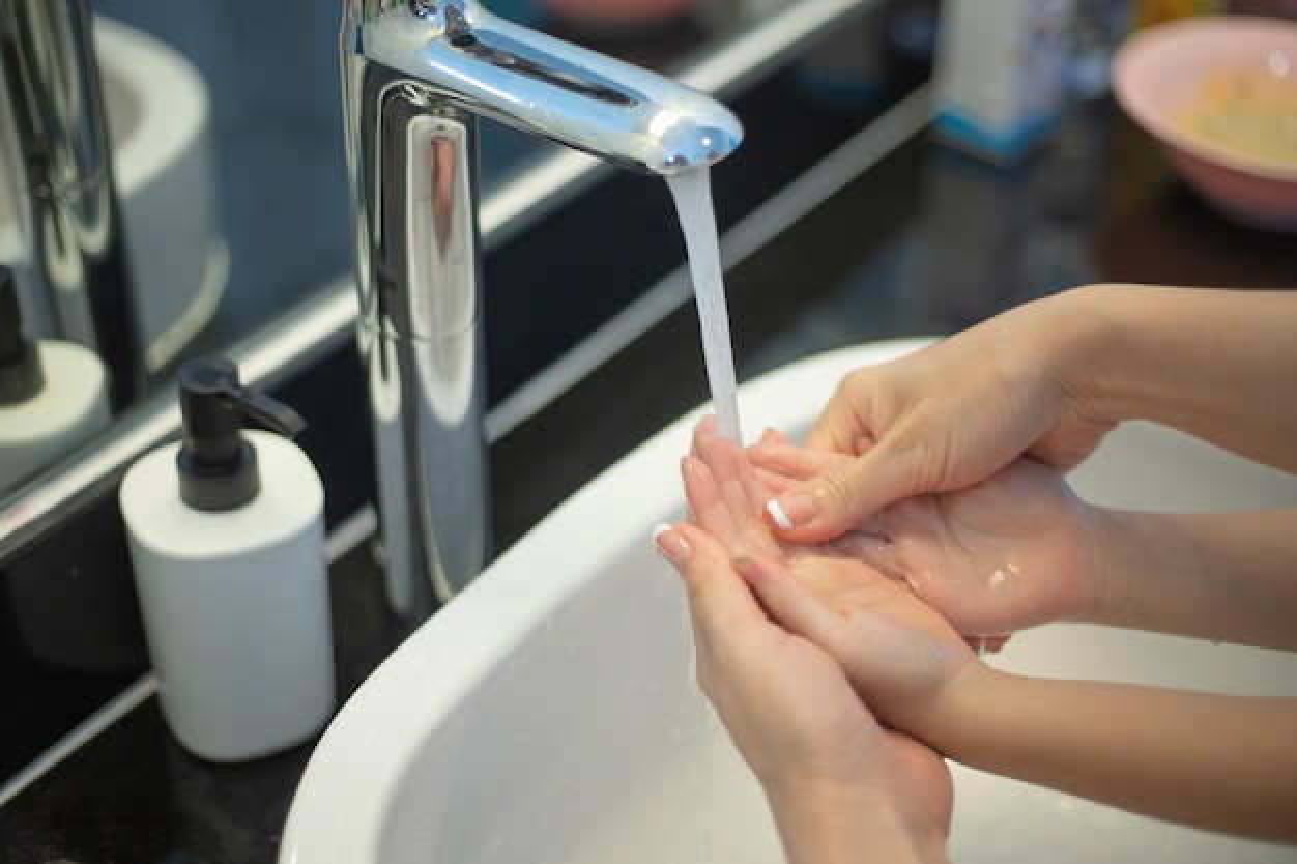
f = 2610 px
Before the grasp: does the white soap dispenser near (233, 572) fit within a 14 cm grip aperture?
Answer:
yes
camera to the dispenser nozzle near (222, 434) distance pls
Answer:
about 105.2 cm
I'd like the real length of the white soap dispenser near (233, 572), please.
Answer:
about 16.5 cm
